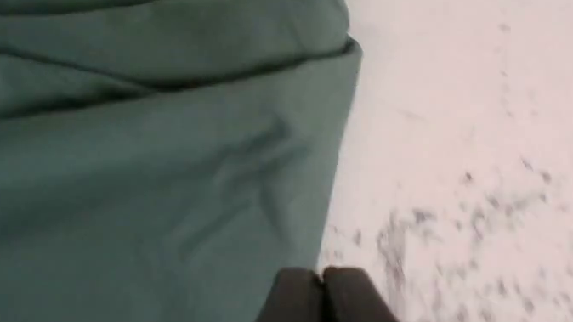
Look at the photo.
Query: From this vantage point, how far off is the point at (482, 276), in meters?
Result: 0.346 meters or so.
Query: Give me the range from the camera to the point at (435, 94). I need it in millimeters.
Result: I'd estimate 352 millimeters.
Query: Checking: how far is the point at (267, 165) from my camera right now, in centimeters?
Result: Roughly 33.4 centimeters from the viewpoint.
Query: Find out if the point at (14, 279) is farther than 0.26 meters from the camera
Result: yes
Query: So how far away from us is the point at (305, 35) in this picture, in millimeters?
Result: Estimated at 334 millimeters.
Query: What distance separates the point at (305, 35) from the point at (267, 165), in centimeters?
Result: Close to 5.9 centimeters.
